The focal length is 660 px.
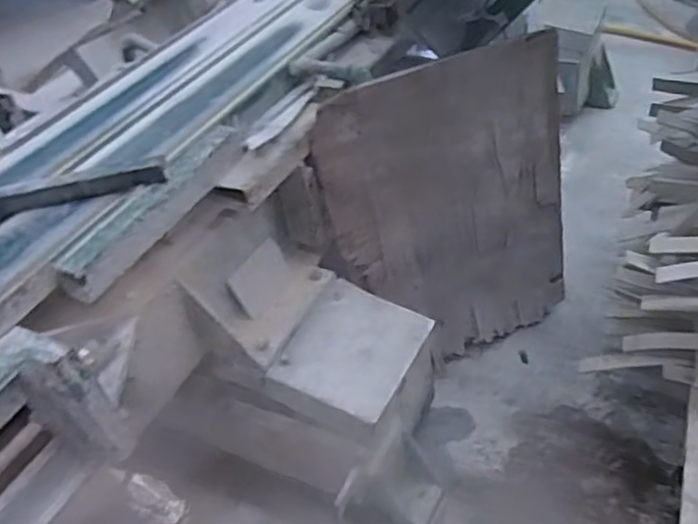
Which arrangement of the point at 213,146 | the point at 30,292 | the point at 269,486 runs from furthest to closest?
the point at 269,486
the point at 213,146
the point at 30,292

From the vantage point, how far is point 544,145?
1423mm

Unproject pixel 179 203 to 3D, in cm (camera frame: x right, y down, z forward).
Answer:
(-26.5, -9.5, 110.5)

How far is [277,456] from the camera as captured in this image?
1.34m

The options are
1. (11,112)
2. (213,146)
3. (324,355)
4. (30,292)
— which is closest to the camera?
(30,292)

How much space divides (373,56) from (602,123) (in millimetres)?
1162

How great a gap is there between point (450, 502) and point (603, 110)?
1.59 meters

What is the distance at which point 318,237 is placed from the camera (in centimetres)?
140.4

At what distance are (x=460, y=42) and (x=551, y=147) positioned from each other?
348 mm

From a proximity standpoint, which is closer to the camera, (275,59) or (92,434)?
(92,434)

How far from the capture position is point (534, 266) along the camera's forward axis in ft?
5.25

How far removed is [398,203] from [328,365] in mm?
368

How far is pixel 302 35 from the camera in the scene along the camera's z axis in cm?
143.4

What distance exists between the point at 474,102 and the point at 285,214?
17.51 inches

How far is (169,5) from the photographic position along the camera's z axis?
1785 mm

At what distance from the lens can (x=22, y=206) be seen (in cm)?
109.5

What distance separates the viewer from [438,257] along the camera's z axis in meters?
1.51

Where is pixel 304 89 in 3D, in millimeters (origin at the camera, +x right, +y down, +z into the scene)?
(-86, -345, 1336)

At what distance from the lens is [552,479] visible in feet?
4.59

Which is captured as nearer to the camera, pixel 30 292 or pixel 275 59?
pixel 30 292

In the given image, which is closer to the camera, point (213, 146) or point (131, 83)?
point (213, 146)

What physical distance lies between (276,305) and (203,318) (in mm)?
160

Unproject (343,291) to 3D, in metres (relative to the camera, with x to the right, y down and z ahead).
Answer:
(-0.007, 0.059, 1.386)
